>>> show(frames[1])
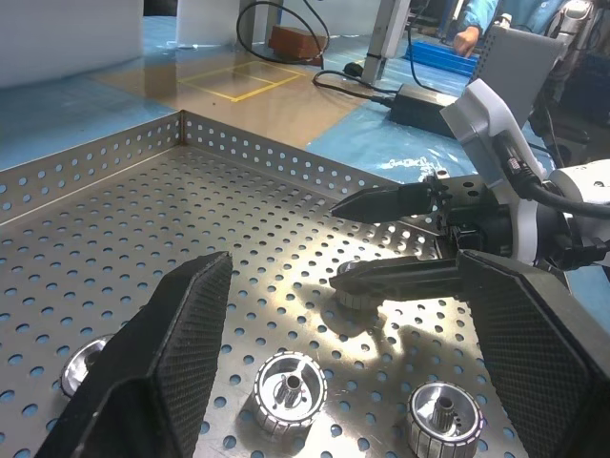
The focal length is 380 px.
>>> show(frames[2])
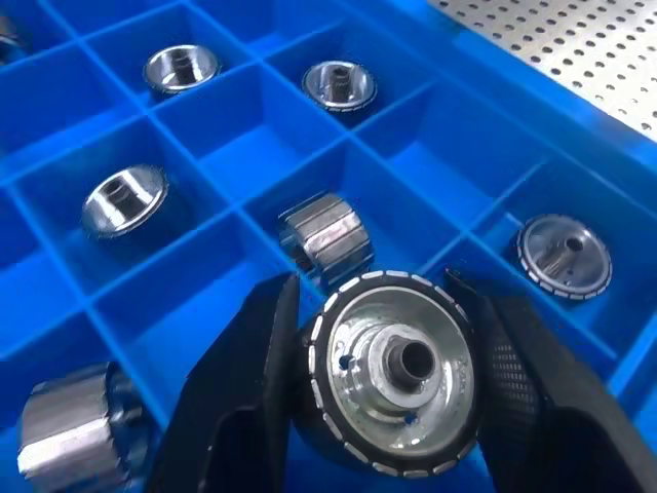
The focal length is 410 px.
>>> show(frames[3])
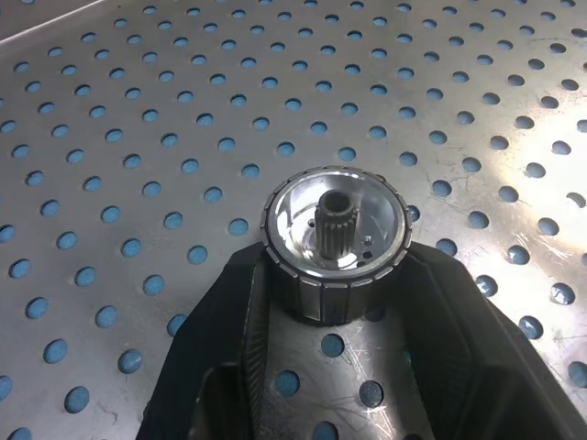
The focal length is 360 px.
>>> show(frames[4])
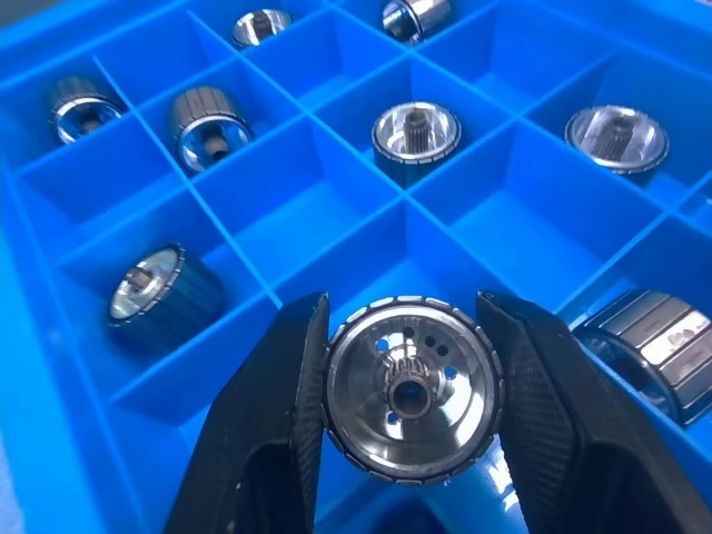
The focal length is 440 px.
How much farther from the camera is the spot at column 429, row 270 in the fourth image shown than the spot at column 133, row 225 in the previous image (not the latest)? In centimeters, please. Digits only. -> 3.8
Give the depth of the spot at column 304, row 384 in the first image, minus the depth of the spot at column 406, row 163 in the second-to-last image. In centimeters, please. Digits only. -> 6.0
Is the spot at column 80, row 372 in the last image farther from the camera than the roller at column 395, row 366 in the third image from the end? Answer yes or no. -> Yes
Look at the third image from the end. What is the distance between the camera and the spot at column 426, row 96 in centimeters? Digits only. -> 17.2
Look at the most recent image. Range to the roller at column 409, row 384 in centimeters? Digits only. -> 8.6
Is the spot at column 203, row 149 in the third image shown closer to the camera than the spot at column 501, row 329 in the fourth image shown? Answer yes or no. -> No
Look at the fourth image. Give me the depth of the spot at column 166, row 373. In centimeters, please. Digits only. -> 12.6
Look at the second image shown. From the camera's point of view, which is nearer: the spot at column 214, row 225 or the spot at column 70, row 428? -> spot at column 70, row 428
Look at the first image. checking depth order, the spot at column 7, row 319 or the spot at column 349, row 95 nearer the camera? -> spot at column 7, row 319
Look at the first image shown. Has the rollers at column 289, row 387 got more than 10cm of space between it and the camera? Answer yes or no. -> Yes
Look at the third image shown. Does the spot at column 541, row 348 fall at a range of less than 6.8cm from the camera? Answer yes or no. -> No
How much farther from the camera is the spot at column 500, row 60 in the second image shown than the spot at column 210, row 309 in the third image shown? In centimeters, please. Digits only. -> 6.9
